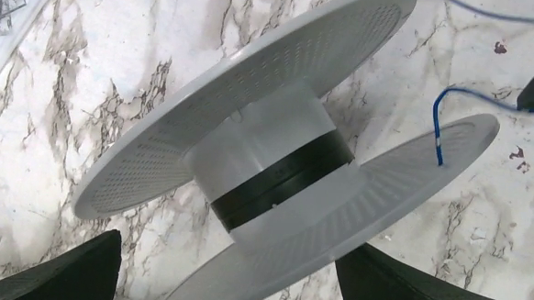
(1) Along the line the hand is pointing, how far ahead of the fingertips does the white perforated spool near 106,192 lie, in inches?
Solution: The along-axis distance from the fingertips to the white perforated spool near 106,192 works out to 0.6in.
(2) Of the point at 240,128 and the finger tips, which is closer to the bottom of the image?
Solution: The finger tips are closer to the bottom edge than the point at 240,128.
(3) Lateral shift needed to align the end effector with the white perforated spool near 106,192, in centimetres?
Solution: With respect to the gripper tips, the lateral displacement of the white perforated spool near 106,192 is 5.1cm left.
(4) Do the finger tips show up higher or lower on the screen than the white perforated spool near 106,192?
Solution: In the image, the finger tips appear lower than the white perforated spool near 106,192.
